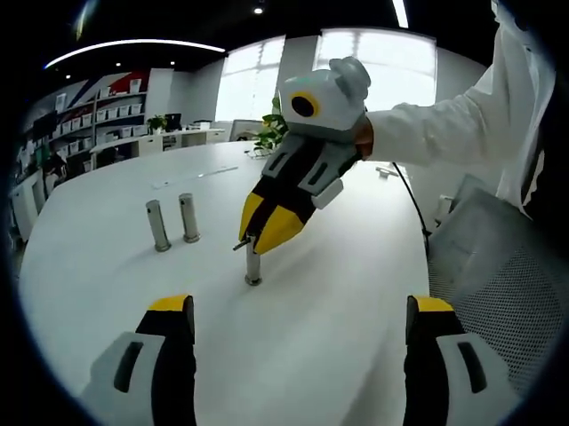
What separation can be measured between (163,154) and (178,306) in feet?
3.113

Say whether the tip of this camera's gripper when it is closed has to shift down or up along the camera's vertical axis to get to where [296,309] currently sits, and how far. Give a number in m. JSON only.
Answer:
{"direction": "down", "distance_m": 0.034}

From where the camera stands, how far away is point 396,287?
213 mm

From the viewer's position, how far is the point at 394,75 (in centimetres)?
171.2

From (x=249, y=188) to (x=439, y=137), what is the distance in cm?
40.6

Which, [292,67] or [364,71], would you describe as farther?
[292,67]

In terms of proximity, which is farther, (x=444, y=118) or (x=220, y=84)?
(x=220, y=84)

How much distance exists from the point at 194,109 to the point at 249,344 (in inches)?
218.43

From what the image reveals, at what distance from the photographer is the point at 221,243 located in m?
0.243

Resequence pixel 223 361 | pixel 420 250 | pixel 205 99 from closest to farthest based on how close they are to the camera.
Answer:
pixel 223 361, pixel 420 250, pixel 205 99

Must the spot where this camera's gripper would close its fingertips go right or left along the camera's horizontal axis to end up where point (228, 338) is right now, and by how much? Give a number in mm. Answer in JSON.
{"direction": "left", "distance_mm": 63}

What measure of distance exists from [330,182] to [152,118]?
349.7cm

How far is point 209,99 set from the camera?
3.568 m

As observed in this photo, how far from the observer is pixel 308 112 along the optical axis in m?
0.148

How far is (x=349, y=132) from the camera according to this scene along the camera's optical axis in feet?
0.506

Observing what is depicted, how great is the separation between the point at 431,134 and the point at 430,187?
90.60 inches

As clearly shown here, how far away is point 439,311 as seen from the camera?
0.070 m

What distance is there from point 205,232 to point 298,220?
169 mm

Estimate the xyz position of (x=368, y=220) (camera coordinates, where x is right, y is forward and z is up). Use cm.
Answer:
(15.2, 38.2, -0.8)

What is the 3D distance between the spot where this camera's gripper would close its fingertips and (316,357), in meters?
0.063

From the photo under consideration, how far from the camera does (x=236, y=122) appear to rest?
1932 millimetres

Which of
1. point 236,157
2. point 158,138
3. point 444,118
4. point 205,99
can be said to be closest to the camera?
point 444,118

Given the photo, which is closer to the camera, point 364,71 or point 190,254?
point 364,71

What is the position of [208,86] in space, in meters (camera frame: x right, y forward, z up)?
(-2.197, 3.464, 3.234)

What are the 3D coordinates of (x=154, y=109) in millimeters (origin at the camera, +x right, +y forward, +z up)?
(-3691, 3210, 2771)

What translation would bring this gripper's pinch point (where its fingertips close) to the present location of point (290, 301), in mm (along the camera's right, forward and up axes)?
(-10, 65, -29)

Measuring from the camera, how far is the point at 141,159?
24.71 inches
